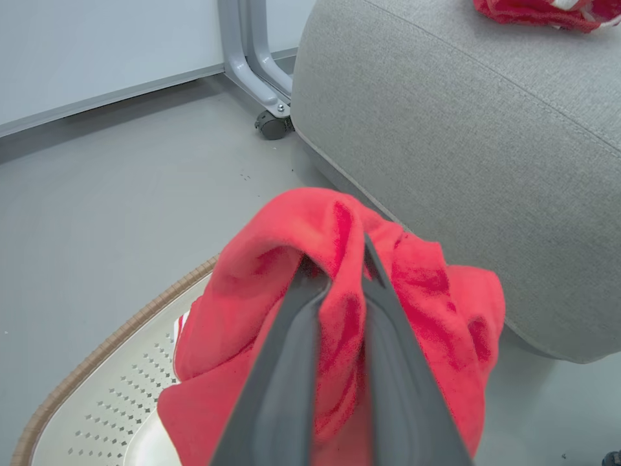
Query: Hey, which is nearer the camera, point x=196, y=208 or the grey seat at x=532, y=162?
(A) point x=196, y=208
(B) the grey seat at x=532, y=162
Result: B
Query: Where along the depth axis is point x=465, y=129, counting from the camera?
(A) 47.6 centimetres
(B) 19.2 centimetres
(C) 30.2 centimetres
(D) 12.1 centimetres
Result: C
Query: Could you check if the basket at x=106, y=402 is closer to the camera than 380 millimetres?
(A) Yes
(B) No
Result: A
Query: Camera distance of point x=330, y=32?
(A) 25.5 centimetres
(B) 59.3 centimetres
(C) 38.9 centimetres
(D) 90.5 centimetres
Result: C
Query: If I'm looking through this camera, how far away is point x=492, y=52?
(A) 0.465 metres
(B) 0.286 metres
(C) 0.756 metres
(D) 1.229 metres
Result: B
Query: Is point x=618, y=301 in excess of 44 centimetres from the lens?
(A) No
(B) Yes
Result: A
